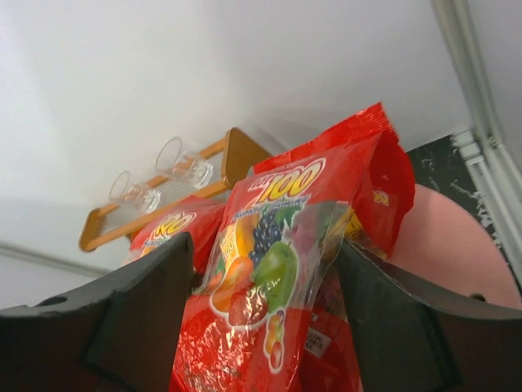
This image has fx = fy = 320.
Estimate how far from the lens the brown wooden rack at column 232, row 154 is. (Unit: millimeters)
481 millimeters
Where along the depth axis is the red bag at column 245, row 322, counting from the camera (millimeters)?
159 millimeters
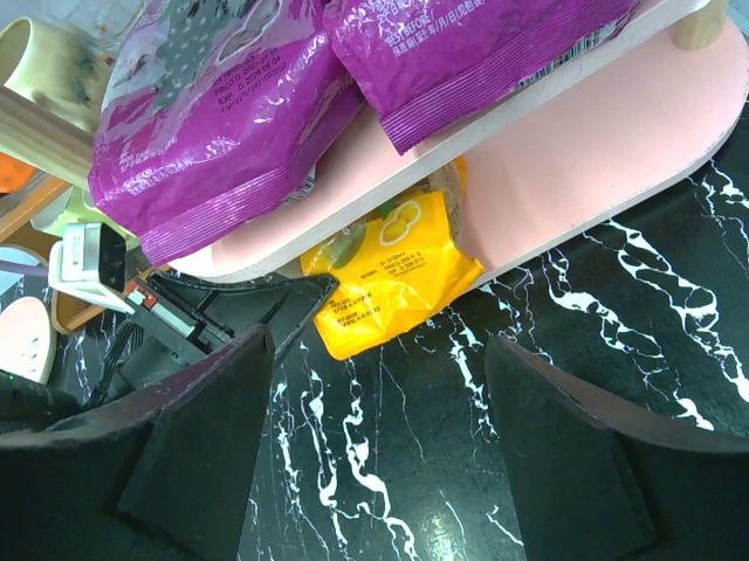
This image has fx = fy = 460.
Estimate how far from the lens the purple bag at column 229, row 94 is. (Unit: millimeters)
182 millimeters
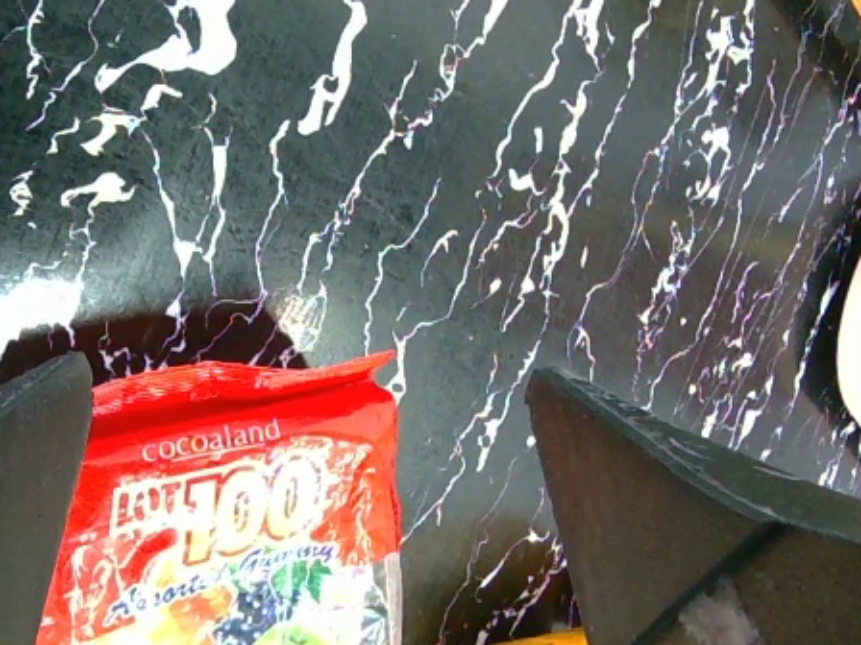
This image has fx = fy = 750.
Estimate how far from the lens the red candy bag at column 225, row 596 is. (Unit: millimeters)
228 millimeters
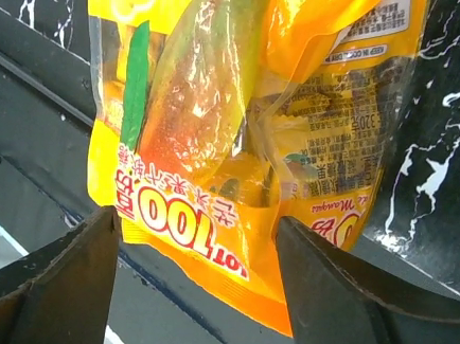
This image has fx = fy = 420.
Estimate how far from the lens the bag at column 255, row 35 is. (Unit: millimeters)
131 millimeters
